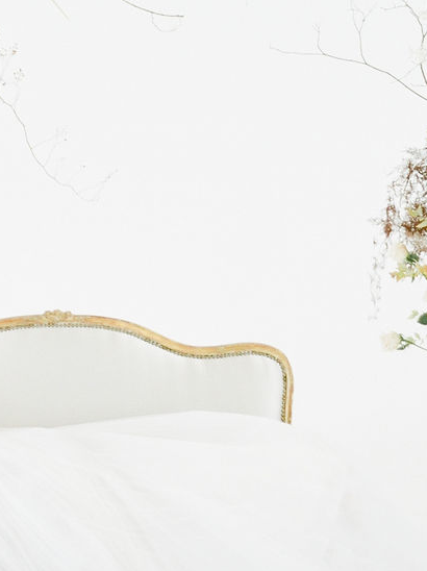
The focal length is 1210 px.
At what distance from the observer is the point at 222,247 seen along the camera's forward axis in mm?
4686

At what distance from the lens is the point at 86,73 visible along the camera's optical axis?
14.6ft

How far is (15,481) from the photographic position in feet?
10.7

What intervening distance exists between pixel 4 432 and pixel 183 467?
59 cm

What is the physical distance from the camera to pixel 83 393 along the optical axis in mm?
3934

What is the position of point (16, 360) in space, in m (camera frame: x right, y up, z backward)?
(-0.64, -0.24, -3.93)

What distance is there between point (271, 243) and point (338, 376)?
1.96 ft

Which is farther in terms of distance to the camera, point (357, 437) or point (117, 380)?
point (357, 437)

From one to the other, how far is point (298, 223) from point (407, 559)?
1794 mm

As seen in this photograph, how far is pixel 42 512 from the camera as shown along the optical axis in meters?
3.17

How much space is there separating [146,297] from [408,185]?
1.11 m

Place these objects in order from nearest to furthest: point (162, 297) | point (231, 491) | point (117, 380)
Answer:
1. point (231, 491)
2. point (117, 380)
3. point (162, 297)

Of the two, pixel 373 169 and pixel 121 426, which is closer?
pixel 121 426

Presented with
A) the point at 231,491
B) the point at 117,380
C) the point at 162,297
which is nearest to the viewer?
the point at 231,491

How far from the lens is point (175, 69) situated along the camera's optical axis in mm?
4542

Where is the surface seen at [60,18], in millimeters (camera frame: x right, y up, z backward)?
(-566, 992, -4405)

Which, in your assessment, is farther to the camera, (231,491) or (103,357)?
(103,357)

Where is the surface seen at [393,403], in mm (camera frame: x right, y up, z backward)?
(701, -455, -4918)

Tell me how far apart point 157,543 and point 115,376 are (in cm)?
93

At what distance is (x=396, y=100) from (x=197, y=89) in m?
0.79

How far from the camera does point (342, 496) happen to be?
3.30m

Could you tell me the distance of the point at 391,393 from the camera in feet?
16.1

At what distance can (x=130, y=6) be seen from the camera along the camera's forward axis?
14.9 ft
